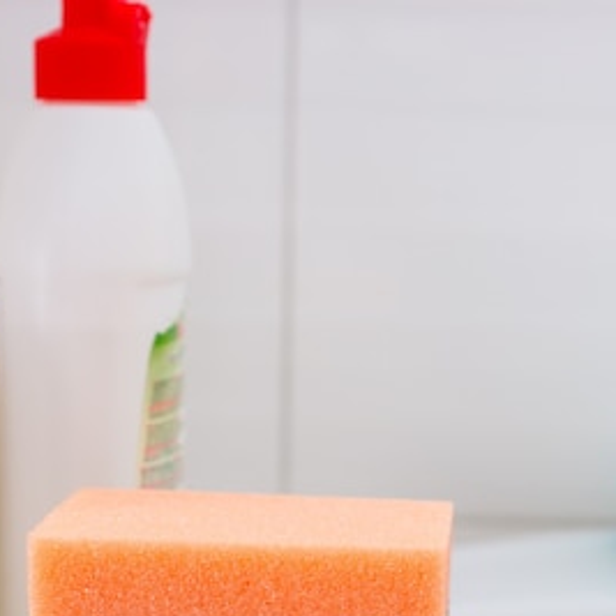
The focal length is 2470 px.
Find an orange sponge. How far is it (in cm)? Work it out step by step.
Pixel: (241, 573)
Endpoints: (28, 568), (444, 573)
Size in pixels = √((444 − 28)² + (573 − 568)²) = 416 px
True size ≈ 9.5 cm
Distance from the camera = focal length × true size ÷ size in pixels = 2470 × 9.5 ÷ 416 = 56.4 cm
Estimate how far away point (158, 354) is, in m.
0.67
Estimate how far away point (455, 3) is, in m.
0.86
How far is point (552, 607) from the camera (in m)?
0.80
